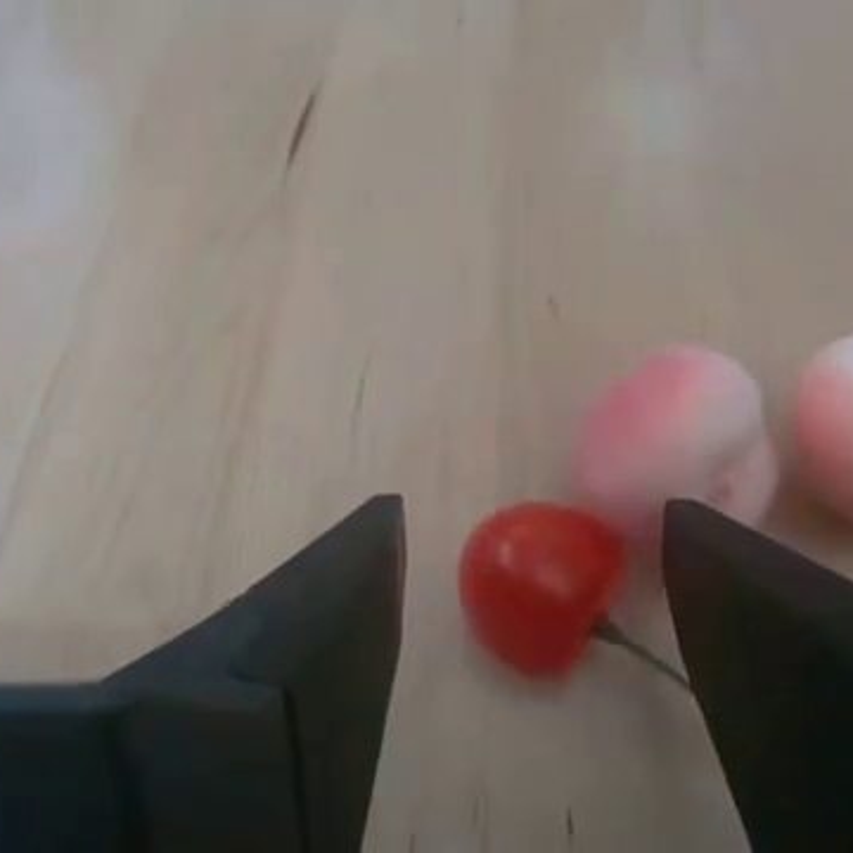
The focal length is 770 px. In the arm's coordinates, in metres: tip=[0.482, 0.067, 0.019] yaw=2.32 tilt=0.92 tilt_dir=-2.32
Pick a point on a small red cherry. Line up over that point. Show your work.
Small red cherry: pixel (539, 584)
Spot straight below the gripper: (531, 565)
Gap right in the picture ≈ 0.002 m
Gap up in the picture ≈ -0.003 m
Picture right, in the arm's axes = (cos(yaw), sin(yaw)) = (cos(2.32), sin(2.32)) = (-0.681, 0.732)
Picture up, in the arm's axes = (-sin(yaw), cos(yaw)) = (-0.732, -0.681)
Move = gap right × picture right + gap up × picture up = 0.002 × (-0.681, 0.732) + (-0.003) × (-0.732, -0.681) = (0.001, 0.004) m
Goal = tip + move = (0.482, 0.067) + (0.001, 0.004) = (0.483, 0.071) m
Distance to move = √(0.001² + 0.004²) = 0.004 m
Lined up before moving (within 0.02 m)? 0.004 < 0.02, so yes
